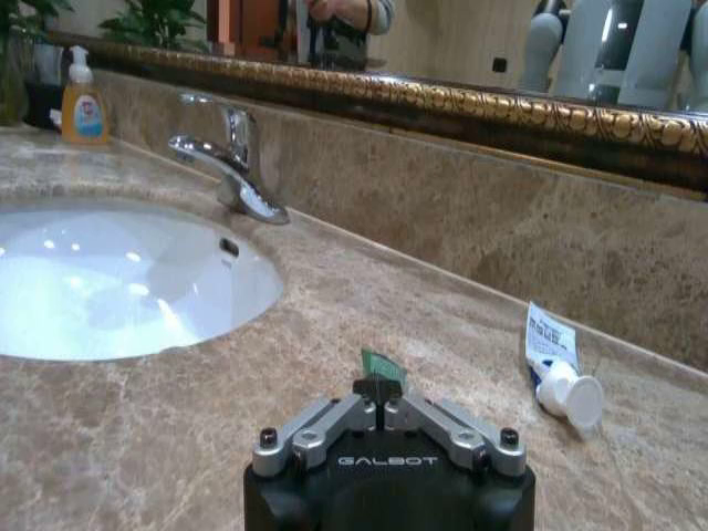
Input: Give me the depth of pixel [61, 43]. [meters]
Output: roughly 0.937 meters
Input: What's the camera depth reading for pixel [375, 339]? [meters]
Output: roughly 0.327 meters
Input: What distance is pixel [122, 389] from the camera at? [meters]
Output: roughly 0.234 meters
Input: Depth of pixel [607, 228] from the viewer? [meters]
Output: roughly 0.380 meters
Input: How far is pixel [256, 361] from where the picture was taken? [meters]
Output: roughly 0.280 meters
